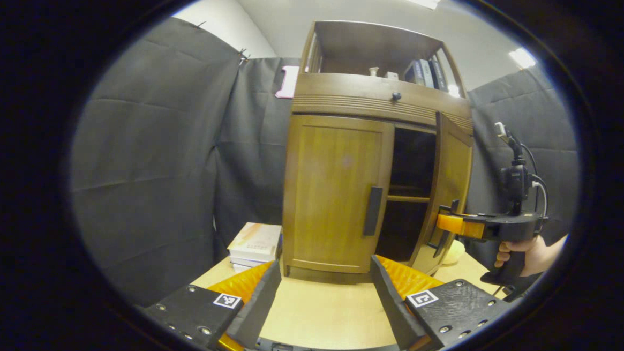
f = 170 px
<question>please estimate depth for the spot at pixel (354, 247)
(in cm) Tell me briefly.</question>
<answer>That's 51.8 cm.</answer>
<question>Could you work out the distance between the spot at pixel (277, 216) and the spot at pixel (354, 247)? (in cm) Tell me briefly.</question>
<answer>Around 71.5 cm.</answer>
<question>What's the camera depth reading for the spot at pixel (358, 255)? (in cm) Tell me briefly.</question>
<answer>It's about 52.2 cm away.</answer>
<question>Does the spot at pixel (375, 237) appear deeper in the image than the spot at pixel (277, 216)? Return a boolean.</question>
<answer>False</answer>
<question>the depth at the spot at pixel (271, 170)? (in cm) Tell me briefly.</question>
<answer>Around 109.2 cm.</answer>
